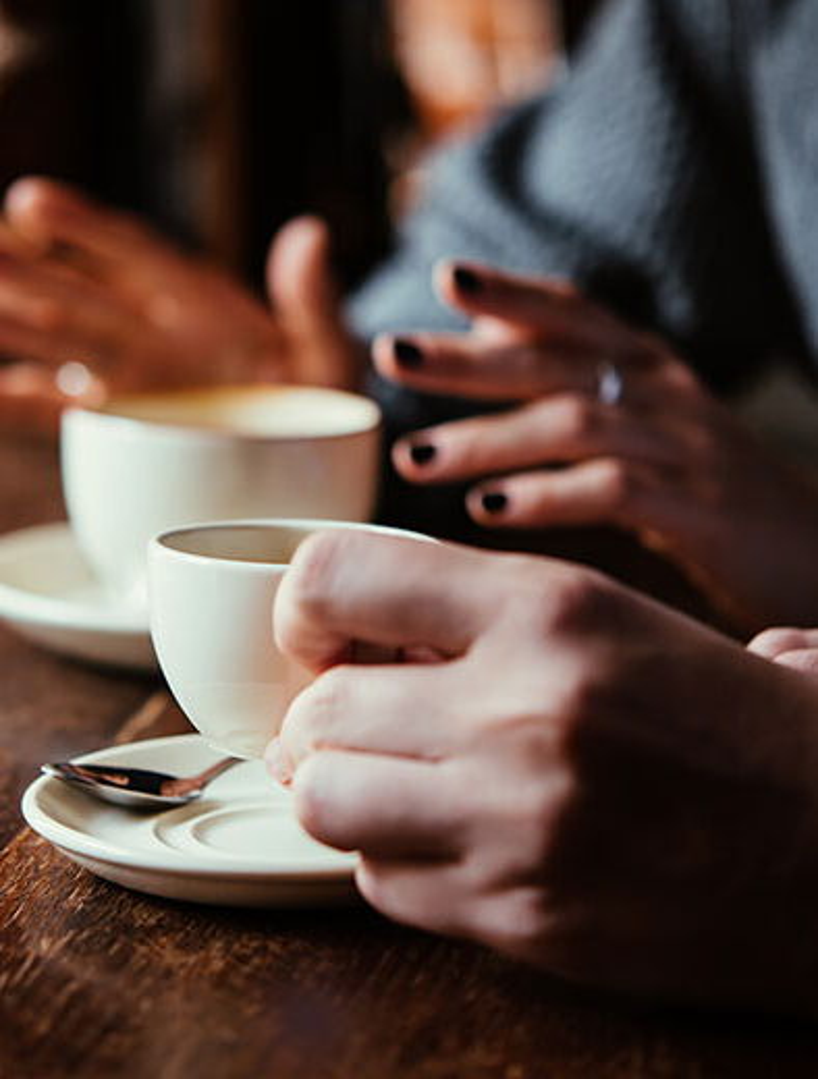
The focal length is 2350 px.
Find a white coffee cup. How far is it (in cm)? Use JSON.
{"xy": [210, 465], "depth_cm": 81.7}
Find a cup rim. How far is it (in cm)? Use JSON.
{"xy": [225, 434], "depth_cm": 81.5}
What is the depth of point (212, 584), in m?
0.592
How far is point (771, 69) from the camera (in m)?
1.123
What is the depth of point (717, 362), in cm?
117.4
